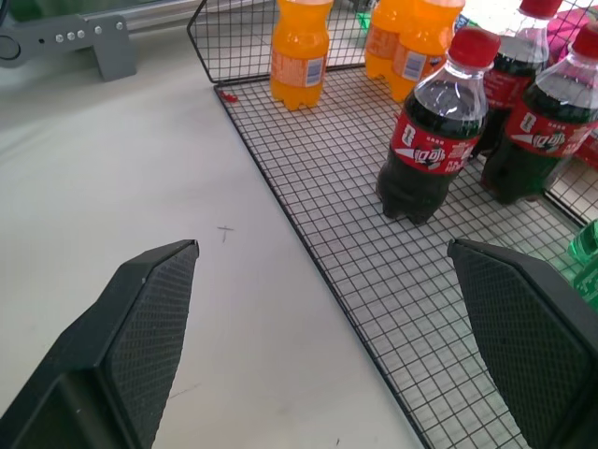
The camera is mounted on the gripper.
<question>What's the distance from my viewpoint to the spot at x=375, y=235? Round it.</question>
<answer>32 cm.</answer>
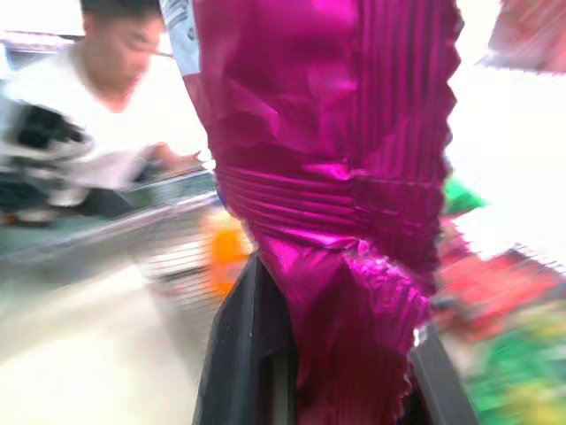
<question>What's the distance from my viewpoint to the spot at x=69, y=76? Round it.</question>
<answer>73 cm.</answer>
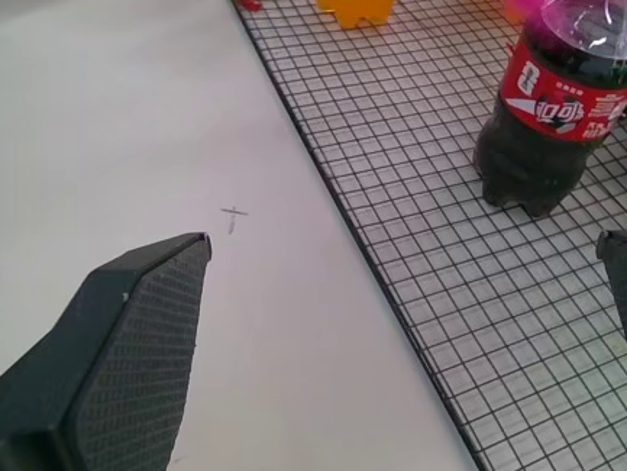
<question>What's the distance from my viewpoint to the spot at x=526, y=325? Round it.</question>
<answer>28 cm.</answer>
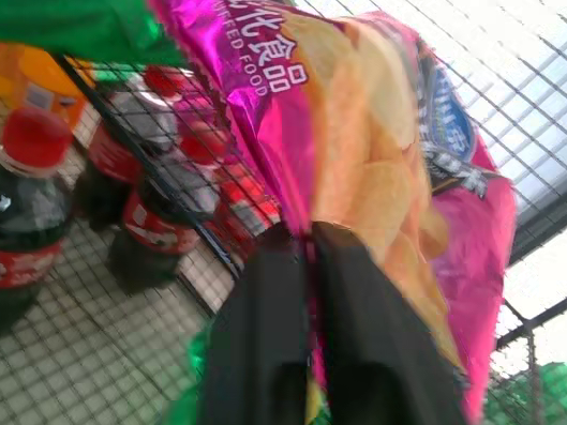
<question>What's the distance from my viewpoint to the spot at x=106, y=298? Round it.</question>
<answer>34 cm.</answer>
